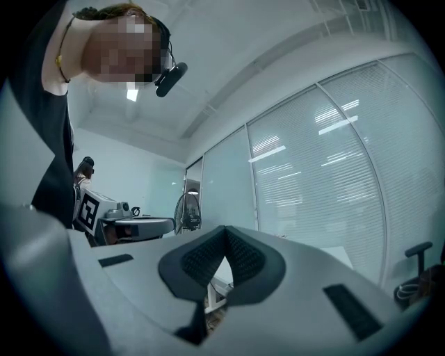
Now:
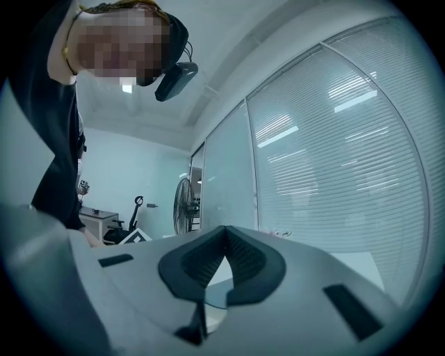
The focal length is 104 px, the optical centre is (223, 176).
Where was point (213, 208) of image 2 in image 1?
[213, 220]
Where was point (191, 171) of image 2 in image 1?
[186, 183]
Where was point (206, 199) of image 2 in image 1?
[205, 211]
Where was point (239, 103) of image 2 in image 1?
[240, 127]
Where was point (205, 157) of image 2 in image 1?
[203, 171]
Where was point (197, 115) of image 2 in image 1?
[193, 128]
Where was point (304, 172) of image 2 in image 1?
[293, 192]
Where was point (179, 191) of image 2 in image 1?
[179, 205]
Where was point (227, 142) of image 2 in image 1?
[227, 160]
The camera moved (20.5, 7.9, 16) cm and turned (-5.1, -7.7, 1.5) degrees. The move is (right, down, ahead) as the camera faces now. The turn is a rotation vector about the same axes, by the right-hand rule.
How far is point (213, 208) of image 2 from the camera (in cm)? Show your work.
Match in image 1: (213, 220)
Lens distortion: small
Without the rotation = (213, 220) rotated by (5.1, 7.7, -1.5) degrees = (228, 209)
Shift in x = 228 - 213 = 15 px
Pixels from centre = 228 - 223 = 5 px
Depth = (focal length × move right - pixels from centre × move ahead) / shift = (104 × 20.5 - 5 × 16) / 15 = (2132 - 80) / 15 = 2052 / 15 = 136.8 cm
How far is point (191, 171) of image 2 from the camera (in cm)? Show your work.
Match in image 1: (186, 183)
Lens distortion: small
Without the rotation = (186, 183) rotated by (5.1, 7.7, -1.5) degrees = (201, 174)
Shift in x = 201 - 191 = 10 px
Pixels from centre = 201 - 223 = -22 px
Depth = (focal length × move right - pixels from centre × move ahead) / shift = (104 × 20.5 - (-22) × 16) / 10 = (2132 - (-352)) / 10 = 2484 / 10 = 248.4 cm
